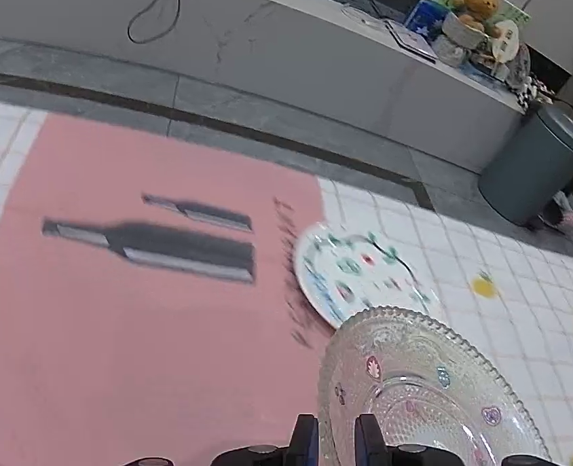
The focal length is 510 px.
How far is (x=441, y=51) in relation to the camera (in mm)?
1517

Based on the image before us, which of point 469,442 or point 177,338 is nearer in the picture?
point 469,442

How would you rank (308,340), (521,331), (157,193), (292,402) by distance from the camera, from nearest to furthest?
(292,402) < (308,340) < (157,193) < (521,331)

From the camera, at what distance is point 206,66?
4.513 ft

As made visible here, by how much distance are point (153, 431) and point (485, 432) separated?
197mm

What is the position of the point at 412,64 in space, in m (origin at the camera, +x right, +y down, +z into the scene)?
(0.361, -0.512, 1.430)

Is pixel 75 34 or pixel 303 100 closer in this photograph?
pixel 75 34

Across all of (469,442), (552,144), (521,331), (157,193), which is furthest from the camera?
(552,144)

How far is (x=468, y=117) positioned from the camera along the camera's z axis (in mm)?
1562

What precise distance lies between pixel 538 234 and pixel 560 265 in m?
1.07

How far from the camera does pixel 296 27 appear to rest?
4.355 ft

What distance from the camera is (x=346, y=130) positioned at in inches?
60.57

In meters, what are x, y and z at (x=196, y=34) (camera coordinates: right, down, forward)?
(-0.253, -0.545, 1.305)

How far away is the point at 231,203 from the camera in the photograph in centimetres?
46.1

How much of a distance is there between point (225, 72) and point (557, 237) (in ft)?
4.19

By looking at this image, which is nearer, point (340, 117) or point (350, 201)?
point (350, 201)

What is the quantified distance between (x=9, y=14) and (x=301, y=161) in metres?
0.93

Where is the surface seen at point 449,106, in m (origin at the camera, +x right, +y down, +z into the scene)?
(0.505, -0.416, 1.528)

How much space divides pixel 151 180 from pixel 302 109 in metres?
1.12

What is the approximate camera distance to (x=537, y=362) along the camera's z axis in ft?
1.58

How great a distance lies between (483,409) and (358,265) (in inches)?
11.16

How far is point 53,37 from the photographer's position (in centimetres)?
123.1

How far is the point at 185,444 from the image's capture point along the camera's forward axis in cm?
28.4
